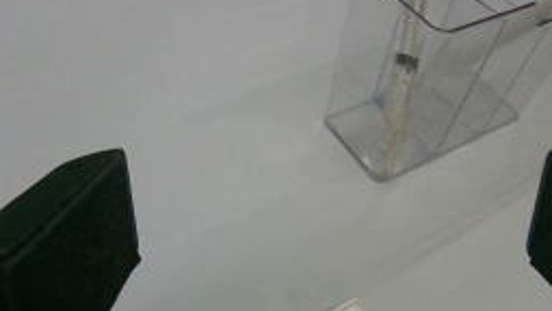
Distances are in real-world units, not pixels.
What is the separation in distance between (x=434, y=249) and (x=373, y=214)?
3.7 cm

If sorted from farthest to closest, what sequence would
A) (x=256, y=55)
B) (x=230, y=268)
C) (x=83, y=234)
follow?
(x=256, y=55), (x=230, y=268), (x=83, y=234)

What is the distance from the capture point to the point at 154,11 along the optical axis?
1.177ft

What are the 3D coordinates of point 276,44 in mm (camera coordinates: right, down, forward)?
(1, -79, 344)

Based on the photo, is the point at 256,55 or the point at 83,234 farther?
the point at 256,55

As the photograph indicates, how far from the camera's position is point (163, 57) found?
1.070ft

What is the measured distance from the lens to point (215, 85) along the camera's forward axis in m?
0.312

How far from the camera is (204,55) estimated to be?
331 millimetres

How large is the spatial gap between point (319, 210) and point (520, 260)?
4.36 inches

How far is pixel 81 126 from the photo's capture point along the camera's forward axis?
281 mm

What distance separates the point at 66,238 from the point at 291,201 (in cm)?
19.2

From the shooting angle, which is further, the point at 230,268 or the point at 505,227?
the point at 505,227

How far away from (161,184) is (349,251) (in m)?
0.107

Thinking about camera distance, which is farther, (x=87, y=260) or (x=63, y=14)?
(x=63, y=14)

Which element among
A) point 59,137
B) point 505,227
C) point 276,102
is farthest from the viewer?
point 276,102

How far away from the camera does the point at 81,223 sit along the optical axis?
7.1cm

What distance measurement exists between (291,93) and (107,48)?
12.8 centimetres

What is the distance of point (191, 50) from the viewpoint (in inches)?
13.10

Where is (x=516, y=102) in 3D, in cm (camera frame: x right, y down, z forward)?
(14.9, -3.3, 28.7)

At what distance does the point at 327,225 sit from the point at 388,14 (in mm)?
108

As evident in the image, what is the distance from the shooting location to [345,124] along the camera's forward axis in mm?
275

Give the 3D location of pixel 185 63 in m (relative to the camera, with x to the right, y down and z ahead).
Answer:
(-0.060, -0.061, 0.323)

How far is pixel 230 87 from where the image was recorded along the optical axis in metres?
0.312
